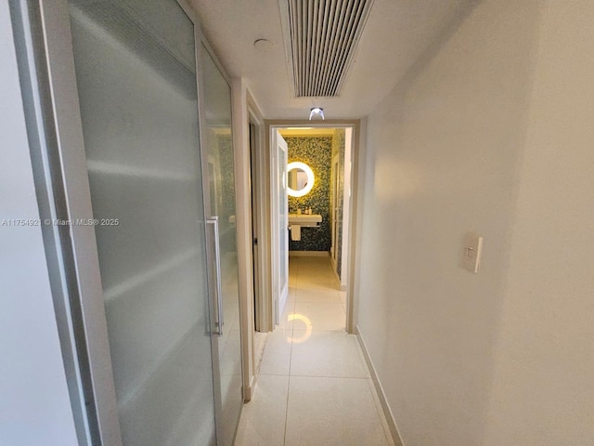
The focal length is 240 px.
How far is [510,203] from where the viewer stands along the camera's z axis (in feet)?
2.25

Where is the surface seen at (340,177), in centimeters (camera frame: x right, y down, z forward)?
(64, -67, 359)

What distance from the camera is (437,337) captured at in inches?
40.5

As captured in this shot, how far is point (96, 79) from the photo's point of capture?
48 cm

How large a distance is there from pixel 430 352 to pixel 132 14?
155 cm

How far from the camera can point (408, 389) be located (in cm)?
129

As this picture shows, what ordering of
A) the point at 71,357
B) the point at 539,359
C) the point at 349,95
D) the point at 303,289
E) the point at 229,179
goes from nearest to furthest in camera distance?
1. the point at 71,357
2. the point at 539,359
3. the point at 229,179
4. the point at 349,95
5. the point at 303,289

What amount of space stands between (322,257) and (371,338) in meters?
2.99

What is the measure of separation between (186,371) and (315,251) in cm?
423

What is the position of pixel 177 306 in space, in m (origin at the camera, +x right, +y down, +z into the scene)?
(-0.40, 0.28, 0.81)

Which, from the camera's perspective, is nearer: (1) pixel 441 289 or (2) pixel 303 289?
(1) pixel 441 289

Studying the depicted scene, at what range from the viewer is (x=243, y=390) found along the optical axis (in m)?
1.68

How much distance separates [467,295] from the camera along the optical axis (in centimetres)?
86

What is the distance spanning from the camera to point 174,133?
0.77 meters

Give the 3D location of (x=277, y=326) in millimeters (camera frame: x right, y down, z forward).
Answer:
(-215, 1114, 2598)

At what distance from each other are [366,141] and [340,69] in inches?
39.4

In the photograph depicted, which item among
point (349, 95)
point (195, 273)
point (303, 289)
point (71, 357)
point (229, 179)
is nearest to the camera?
point (71, 357)

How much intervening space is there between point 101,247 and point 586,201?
1.01 metres

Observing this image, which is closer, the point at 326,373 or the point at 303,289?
the point at 326,373

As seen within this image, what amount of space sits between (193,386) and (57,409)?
0.56 metres

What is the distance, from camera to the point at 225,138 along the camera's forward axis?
1298 mm

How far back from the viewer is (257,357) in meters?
2.13

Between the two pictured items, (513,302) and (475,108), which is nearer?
(513,302)
